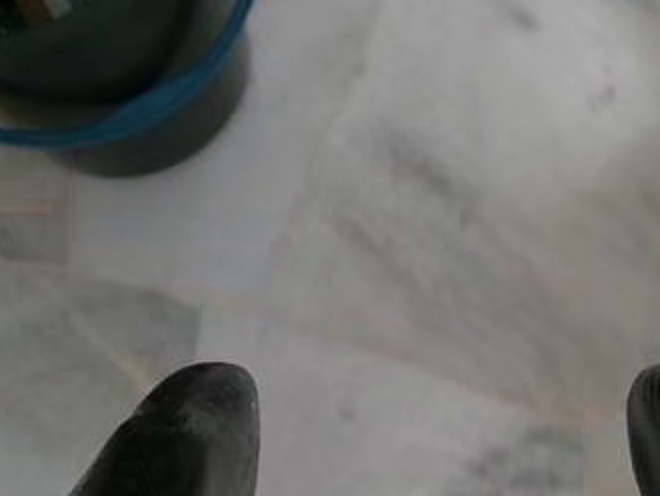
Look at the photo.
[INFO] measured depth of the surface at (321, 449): 675 mm
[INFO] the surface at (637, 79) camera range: 757 mm
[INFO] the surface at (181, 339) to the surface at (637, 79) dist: 476 mm
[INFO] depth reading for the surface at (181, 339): 707 mm
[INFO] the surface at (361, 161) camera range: 742 mm
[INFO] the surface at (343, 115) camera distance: 754 mm
